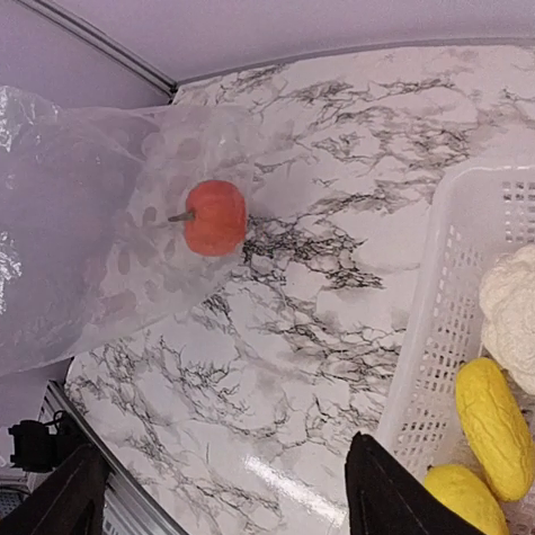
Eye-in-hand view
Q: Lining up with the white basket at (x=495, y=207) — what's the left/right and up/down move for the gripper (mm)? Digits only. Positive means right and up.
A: (+219, +20)
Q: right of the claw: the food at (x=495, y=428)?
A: yep
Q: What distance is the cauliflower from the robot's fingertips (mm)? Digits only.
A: 244
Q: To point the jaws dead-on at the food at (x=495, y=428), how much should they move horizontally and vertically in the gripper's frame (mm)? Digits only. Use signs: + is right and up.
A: (+202, -113)
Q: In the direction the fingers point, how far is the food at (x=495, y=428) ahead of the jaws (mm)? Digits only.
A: 81
